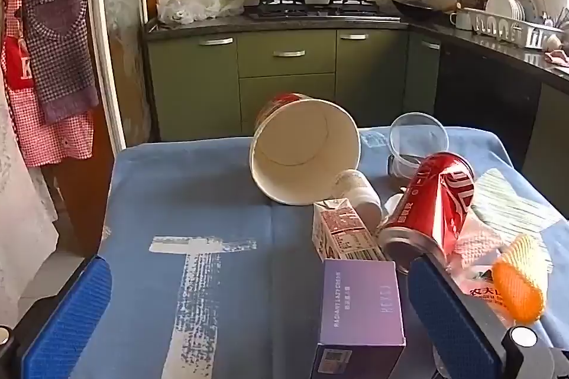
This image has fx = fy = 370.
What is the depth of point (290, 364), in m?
0.253
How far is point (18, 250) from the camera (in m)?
0.871
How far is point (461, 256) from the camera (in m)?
0.263
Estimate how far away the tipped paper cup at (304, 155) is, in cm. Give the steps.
Physical size ≈ 13.5 cm
Edge pixels: (304, 97), (304, 206)
Apparent size = 206 - 97 = 109 px
Depth = focal length * physical size / apparent size = 370 * 13.5 / 109 = 45.8 cm
